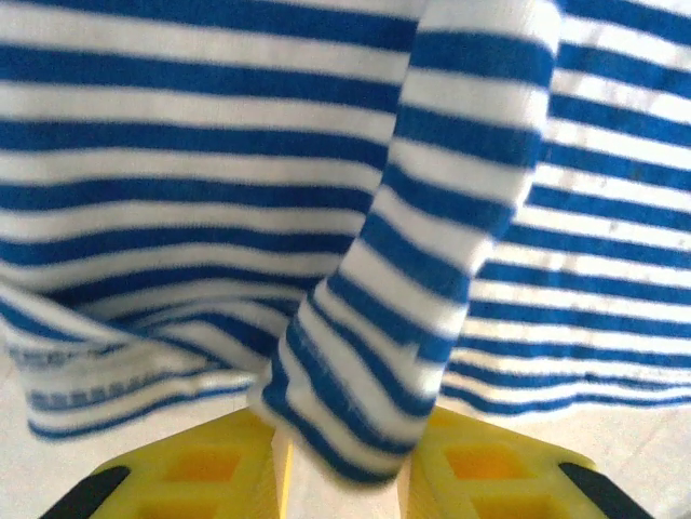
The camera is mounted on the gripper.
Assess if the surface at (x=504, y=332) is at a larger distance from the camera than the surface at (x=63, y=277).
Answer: yep
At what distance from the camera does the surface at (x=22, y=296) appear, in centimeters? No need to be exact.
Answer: 8
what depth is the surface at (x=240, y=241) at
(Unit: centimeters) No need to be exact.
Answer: 9
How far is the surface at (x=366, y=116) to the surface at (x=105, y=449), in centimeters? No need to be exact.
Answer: 10
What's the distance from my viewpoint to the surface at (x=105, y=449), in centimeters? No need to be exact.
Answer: 11
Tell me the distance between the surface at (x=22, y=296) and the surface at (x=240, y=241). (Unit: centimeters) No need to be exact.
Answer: 4
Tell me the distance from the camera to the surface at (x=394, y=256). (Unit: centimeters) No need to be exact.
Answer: 7
